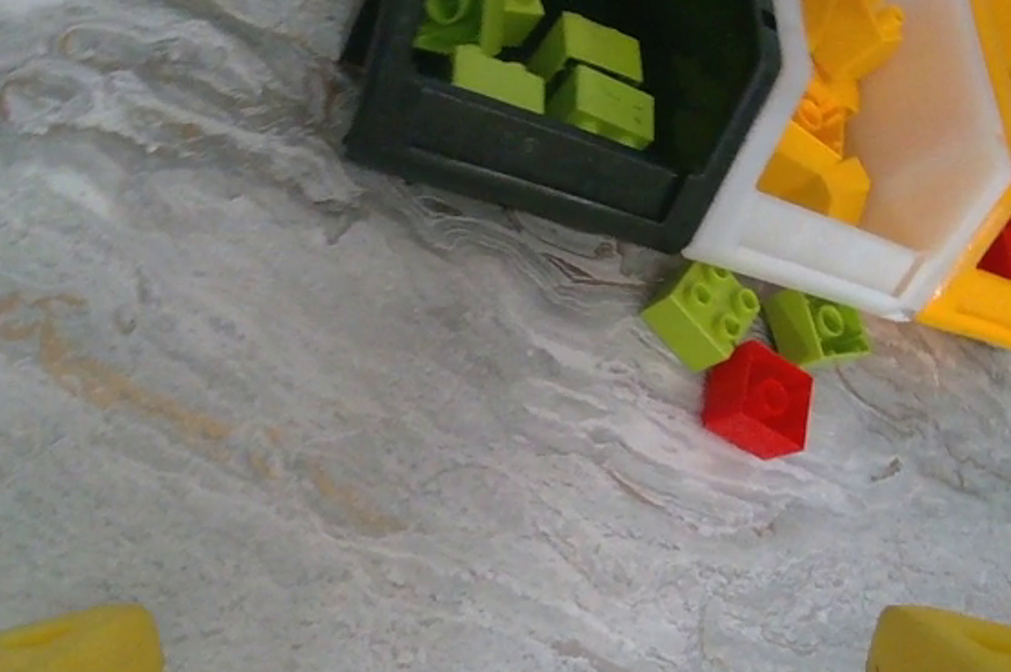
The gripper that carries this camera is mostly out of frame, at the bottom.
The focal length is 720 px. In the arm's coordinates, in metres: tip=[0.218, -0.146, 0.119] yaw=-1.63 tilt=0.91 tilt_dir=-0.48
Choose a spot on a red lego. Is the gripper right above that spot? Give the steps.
Red lego: at (759, 400)
Where the gripper would land: (317, 646)
Gap right in the image ≈ 0.143 m
Gap up in the image ≈ 0.083 m
Image right, in the arm's axes = (cos(yaw), sin(yaw)) = (cos(-1.63), sin(-1.63)) = (-0.059, -0.998)
Image up, in the arm's axes = (-sin(yaw), cos(yaw)) = (0.998, -0.059)
Move = gap right × image right + gap up × image up = 0.143 × (-0.059, -0.998) + 0.083 × (0.998, -0.059) = (0.074, -0.148) m
Target = tip + move = (0.218, -0.146) + (0.074, -0.148) = (0.292, -0.294) m
Length of the move = √(0.074² + (-0.148)²) = 0.165 m
Lined up (within 0.02 m)? 0.165 ≥ 0.02, so no
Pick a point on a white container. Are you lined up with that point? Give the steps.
White container: at (904, 162)
Where the gripper would land: (317, 646)
Gap right in the image ≈ 0.219 m
Gap up in the image ≈ 0.193 m
Image right, in the arm's axes = (cos(yaw), sin(yaw)) = (cos(-1.63), sin(-1.63)) = (-0.059, -0.998)
Image up, in the arm's axes = (-sin(yaw), cos(yaw)) = (0.998, -0.059)
Move = gap right × image right + gap up × image up = 0.219 × (-0.059, -0.998) + 0.193 × (0.998, -0.059) = (0.180, -0.230) m
Target = tip + move = (0.218, -0.146) + (0.180, -0.230) = (0.398, -0.376) m
Length of the move = √(0.180² + (-0.230)²) = 0.292 m
Lined up (within 0.02 m)? 0.292 ≥ 0.02, so no
